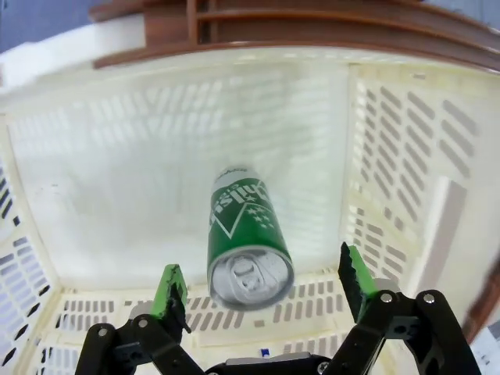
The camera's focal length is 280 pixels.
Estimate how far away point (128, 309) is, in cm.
28.5
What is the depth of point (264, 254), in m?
0.150
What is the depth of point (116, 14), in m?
0.195
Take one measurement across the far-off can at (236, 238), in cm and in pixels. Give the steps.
Real size ≈ 4.6 cm
Opposite edges: (208, 238), (283, 238)
Apparent size = 283 − 208 = 75 px
